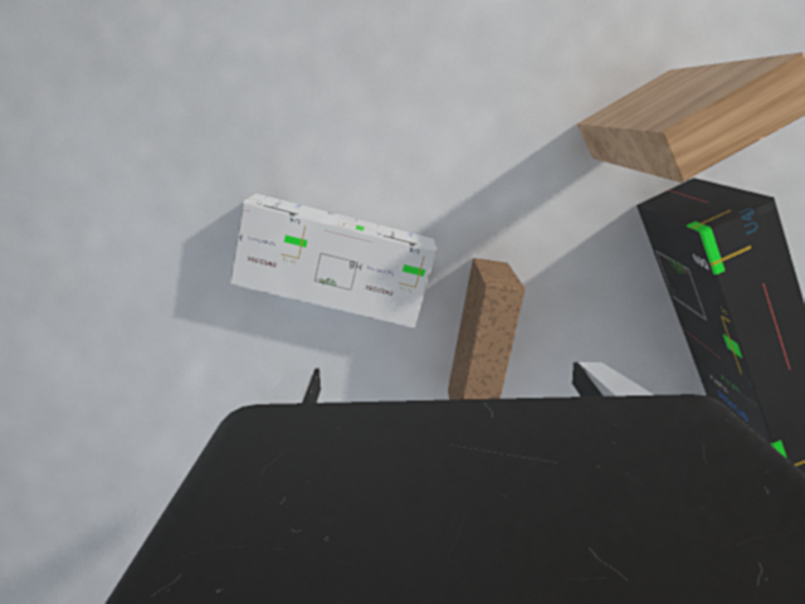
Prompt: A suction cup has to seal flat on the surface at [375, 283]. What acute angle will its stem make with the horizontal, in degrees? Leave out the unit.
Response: 90

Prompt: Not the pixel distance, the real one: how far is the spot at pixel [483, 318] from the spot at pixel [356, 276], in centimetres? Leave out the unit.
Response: 6.0

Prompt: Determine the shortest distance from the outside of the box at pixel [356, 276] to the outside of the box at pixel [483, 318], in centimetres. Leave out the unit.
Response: 2.1

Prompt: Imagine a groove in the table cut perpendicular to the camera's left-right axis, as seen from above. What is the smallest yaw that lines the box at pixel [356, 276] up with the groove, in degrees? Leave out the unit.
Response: 75

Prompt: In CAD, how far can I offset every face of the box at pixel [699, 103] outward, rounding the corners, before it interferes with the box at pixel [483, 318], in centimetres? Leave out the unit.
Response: 6.2

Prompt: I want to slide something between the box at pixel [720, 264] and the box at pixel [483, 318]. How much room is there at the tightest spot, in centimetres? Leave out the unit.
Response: 6.6

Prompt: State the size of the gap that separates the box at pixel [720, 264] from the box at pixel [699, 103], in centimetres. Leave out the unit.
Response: 3.0

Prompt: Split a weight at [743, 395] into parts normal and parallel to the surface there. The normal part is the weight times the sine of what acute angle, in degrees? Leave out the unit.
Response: 0

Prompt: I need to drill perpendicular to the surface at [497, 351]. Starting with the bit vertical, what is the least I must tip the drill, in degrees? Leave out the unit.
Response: 0

